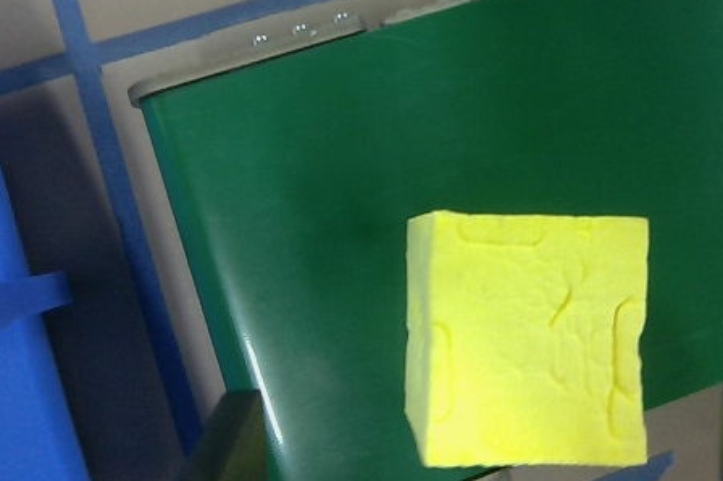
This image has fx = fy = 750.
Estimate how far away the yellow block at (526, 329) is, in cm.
16.9
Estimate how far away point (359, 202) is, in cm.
24.2
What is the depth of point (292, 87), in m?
0.24
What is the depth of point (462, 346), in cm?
17.2
